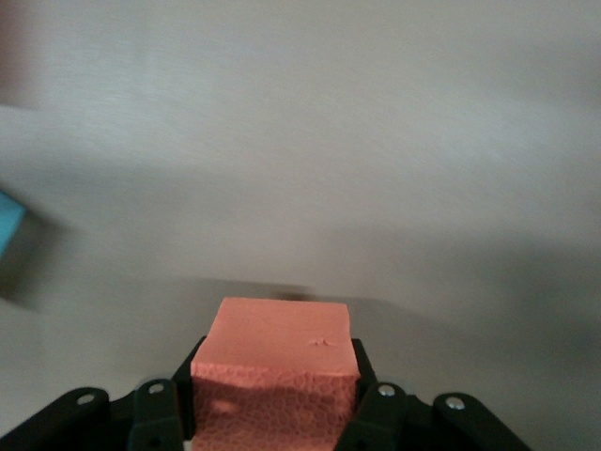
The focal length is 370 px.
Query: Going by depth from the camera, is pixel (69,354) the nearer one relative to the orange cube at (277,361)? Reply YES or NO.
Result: NO.
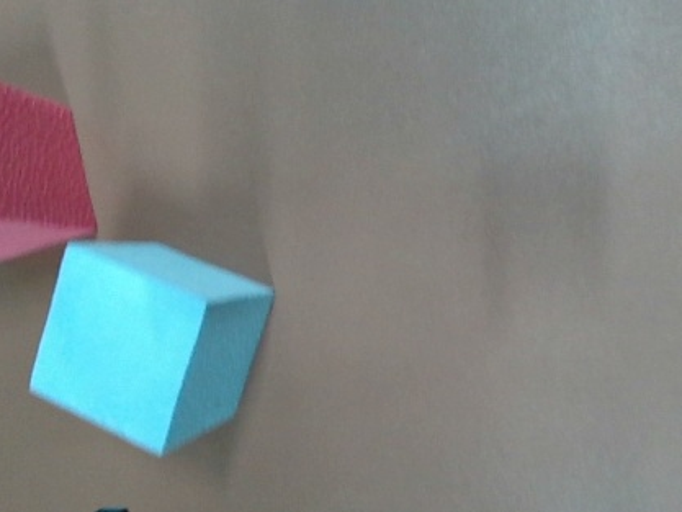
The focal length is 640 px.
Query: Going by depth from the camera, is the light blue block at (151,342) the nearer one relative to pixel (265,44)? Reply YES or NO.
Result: YES.
